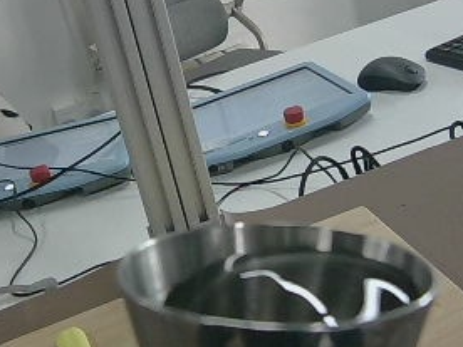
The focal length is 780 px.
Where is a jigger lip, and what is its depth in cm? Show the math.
Position in the image: (145, 284)
Endpoints: (118, 268), (436, 285)
Size in pixels = sqrt((436 - 118)^2 + (285 - 268)^2) = 318 px
Real size: about 11.3 cm
Distance from the camera = focal length * real size / size in pixels = 780 * 11.3 / 318 = 27.7 cm
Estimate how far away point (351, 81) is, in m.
1.260
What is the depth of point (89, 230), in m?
1.012
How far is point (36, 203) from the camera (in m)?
1.108
